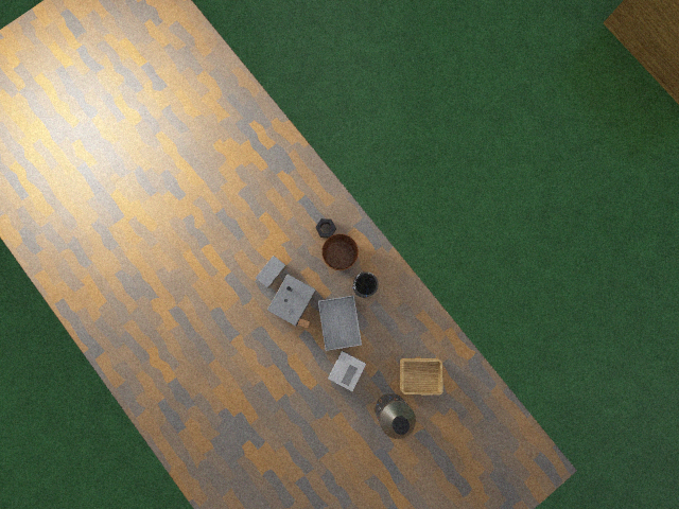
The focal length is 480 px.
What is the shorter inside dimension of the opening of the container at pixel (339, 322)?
7.2 cm
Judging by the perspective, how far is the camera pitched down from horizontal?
82°
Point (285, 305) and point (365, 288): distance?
17.6 cm
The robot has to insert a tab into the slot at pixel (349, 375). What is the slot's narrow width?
1.8 cm
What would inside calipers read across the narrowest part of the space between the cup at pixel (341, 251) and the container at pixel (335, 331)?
5.5 cm
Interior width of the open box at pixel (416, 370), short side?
6.3 cm
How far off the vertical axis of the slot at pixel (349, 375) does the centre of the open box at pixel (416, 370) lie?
15.0 cm
